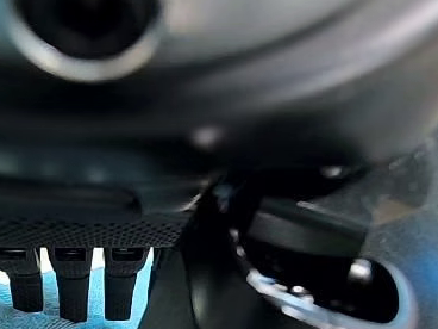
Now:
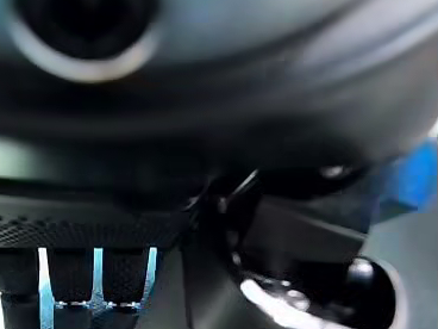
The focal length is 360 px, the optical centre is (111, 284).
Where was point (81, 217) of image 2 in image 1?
on the gripper
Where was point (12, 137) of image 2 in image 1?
on the gripper
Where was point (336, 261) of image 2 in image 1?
on the gripper
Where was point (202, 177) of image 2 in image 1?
on the gripper
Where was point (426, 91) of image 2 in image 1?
on the gripper
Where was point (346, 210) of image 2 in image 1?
on the gripper
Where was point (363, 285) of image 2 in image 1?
on the gripper
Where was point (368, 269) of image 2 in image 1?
on the gripper
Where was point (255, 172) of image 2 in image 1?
on the gripper
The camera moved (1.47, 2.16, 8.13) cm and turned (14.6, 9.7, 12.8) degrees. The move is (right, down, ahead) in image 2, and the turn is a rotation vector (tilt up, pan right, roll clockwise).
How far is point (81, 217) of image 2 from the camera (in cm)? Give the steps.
Same point in image 1: it moves with the camera, so can't triangulate
Estimated depth ≈ 7.7 cm
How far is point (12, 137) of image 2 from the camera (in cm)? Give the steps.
Same point in image 1: it moves with the camera, so can't triangulate
Estimated depth ≈ 5.8 cm
